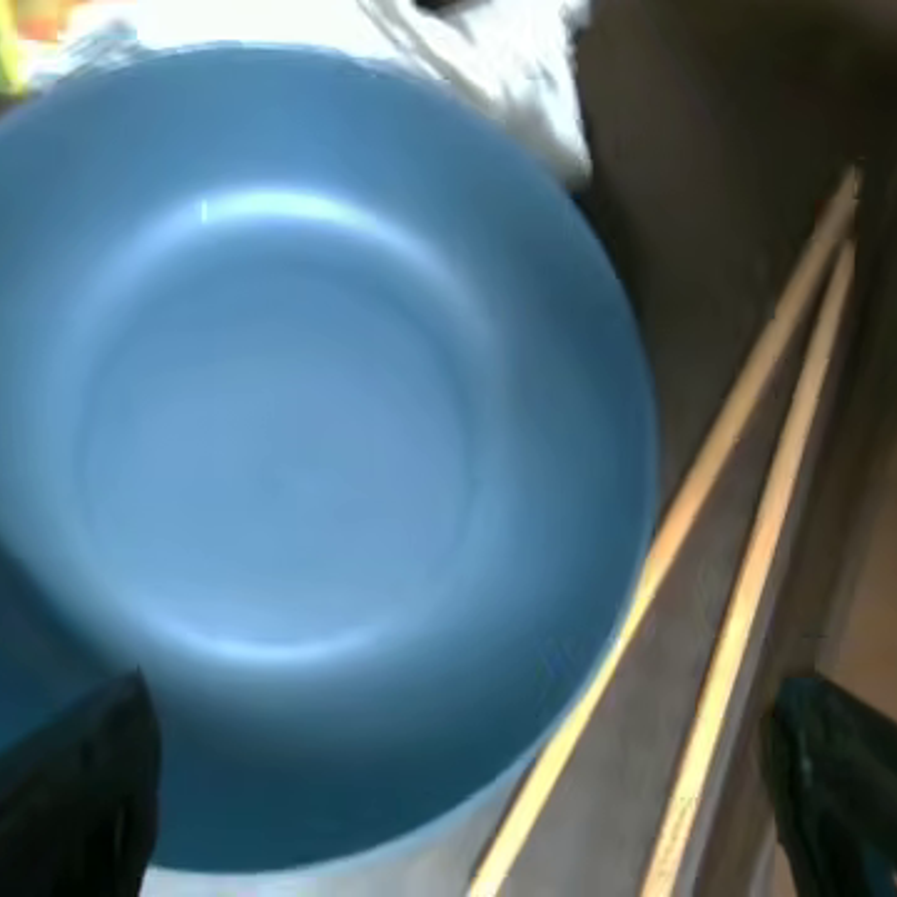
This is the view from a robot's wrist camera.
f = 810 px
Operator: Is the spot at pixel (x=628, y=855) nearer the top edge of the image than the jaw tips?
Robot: No.
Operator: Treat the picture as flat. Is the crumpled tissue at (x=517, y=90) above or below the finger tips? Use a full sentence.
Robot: In the picture, the crumpled tissue at (x=517, y=90) is above the finger tips.
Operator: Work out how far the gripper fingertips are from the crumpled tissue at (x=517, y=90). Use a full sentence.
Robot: The straight-line distance between the gripper tips and the crumpled tissue at (x=517, y=90) is 185 millimeters.
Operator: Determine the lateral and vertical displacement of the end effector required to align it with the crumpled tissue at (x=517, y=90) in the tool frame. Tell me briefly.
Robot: Move 18 millimeters right and 68 millimeters up.
